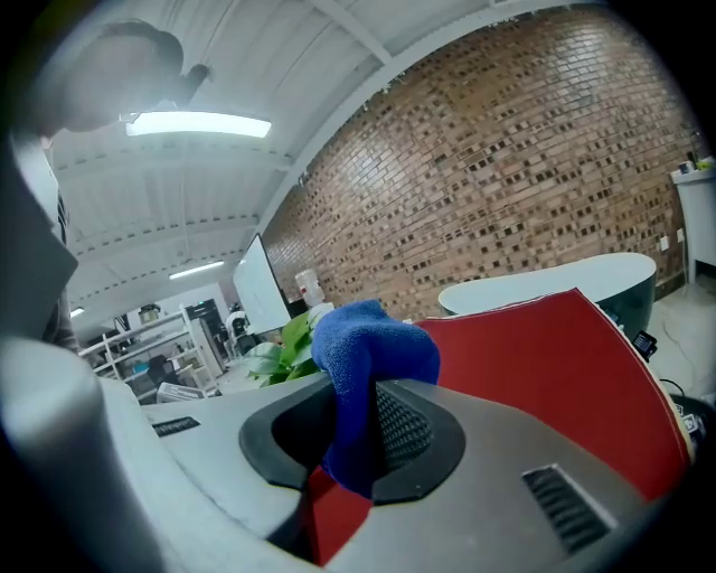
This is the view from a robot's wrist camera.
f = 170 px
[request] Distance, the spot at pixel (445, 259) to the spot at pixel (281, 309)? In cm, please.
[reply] 155.0 centimetres
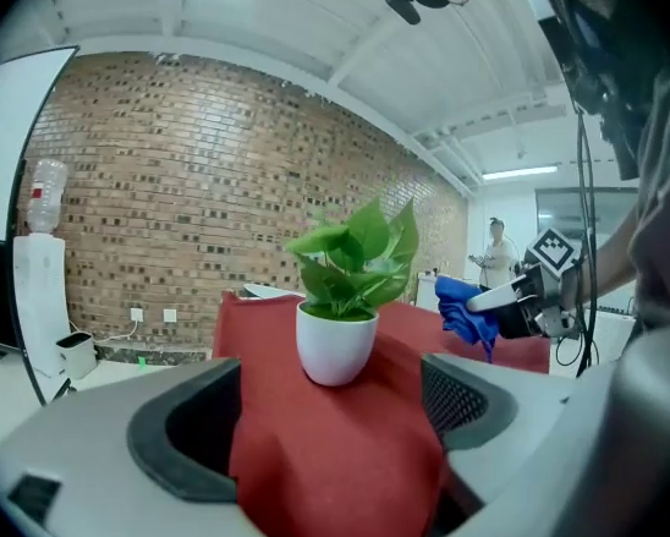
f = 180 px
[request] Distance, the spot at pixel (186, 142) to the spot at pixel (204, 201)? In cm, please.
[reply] 50.8 centimetres
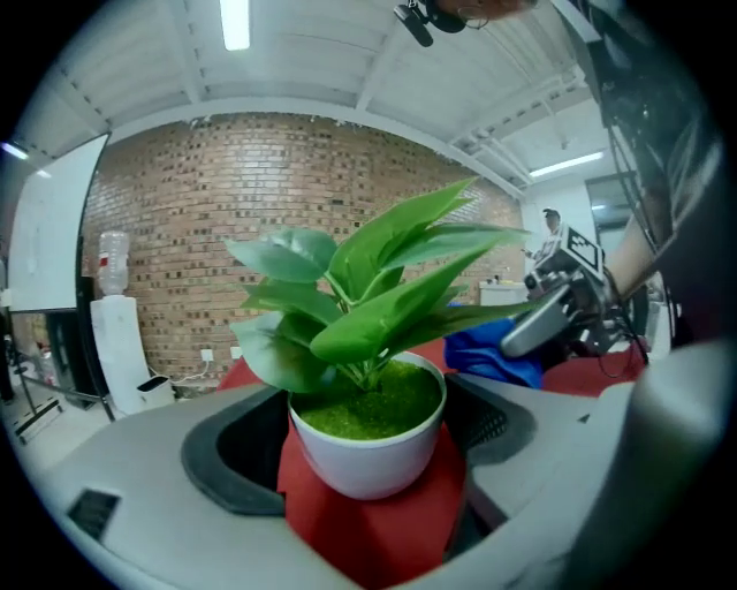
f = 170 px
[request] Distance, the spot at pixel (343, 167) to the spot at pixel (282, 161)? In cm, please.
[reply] 56.1 centimetres
